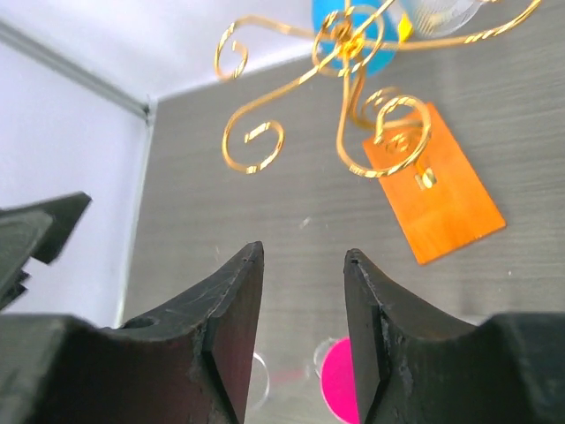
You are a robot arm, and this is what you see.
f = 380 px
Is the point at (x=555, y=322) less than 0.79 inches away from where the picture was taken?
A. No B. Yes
A
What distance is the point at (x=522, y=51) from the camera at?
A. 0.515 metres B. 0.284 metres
A
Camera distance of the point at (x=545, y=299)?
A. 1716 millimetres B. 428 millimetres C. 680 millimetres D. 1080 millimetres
B
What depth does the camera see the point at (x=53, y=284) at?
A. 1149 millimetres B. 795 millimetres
B
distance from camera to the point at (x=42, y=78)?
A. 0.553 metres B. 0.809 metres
B
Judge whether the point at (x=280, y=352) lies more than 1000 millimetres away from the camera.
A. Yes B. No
B
